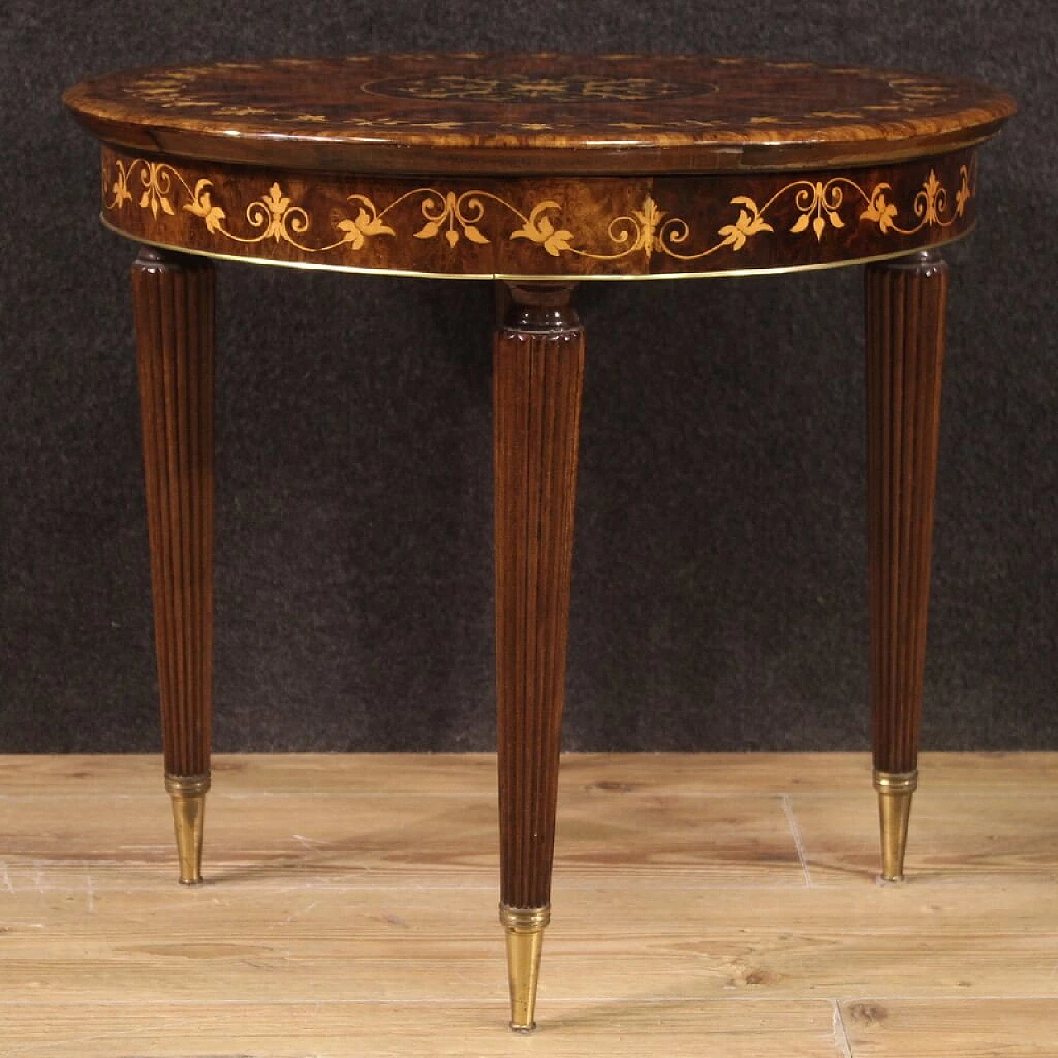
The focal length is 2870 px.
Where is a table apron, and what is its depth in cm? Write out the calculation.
Position in the image: (540, 215)
Opposite edges: (102, 215), (971, 221)
Size in the image = √((971 − 102)² + (221 − 215)²) = 869 px
Actual size ≈ 56.8 cm
Depth = focal length × actual size ÷ size in the image = 2870 × 56.8 ÷ 869 = 187.6 cm
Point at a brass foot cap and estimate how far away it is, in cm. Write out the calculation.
Position in the image: (524, 960)
Opposite edges: (521, 1031), (525, 907)
Size in the image = √((525 − 521)² + (1031 − 907)²) = 124 px
Actual size ≈ 8.8 cm
Depth = focal length × actual size ÷ size in the image = 2870 × 8.8 ÷ 124 = 203.7 cm
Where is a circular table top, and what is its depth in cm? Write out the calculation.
Position in the image: (537, 113)
Opposite edges: (71, 106), (1012, 113)
Size in the image = √((1012 − 71)² + (113 − 106)²) = 941 px
Actual size ≈ 63.5 cm
Depth = focal length × actual size ÷ size in the image = 2870 × 63.5 ÷ 941 = 193.7 cm
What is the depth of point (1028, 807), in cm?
242.7
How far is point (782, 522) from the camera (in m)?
2.505
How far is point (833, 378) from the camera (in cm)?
246.6
